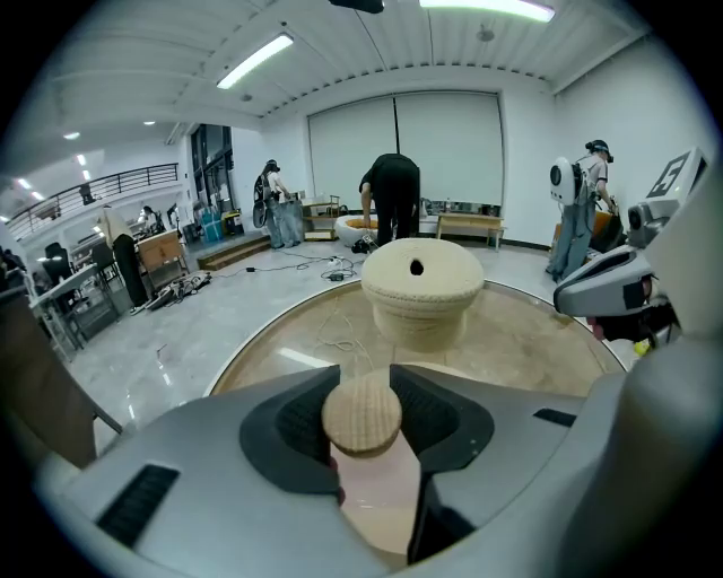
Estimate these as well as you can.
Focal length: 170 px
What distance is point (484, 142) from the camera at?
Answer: 2.02 m
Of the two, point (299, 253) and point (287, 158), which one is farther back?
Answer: point (287, 158)
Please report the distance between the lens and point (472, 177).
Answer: 2.37 m
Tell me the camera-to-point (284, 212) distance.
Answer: 2.86 m
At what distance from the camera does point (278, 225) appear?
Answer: 2.83 m
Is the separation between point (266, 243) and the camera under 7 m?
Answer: yep
